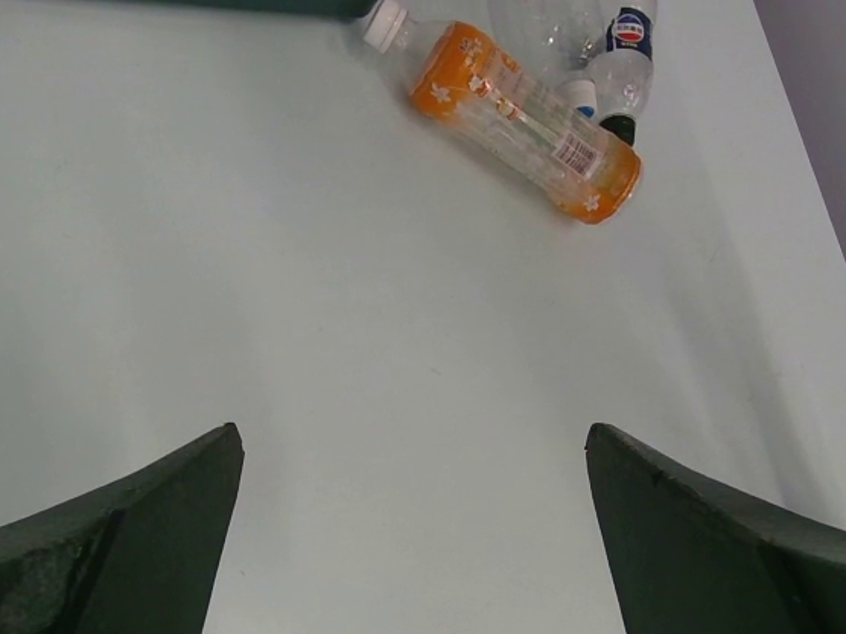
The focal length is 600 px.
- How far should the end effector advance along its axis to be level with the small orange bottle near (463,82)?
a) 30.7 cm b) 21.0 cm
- a
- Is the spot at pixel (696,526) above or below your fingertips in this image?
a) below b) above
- a
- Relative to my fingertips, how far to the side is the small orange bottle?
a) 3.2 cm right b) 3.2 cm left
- a
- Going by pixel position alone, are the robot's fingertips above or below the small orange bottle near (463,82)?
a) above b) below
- b
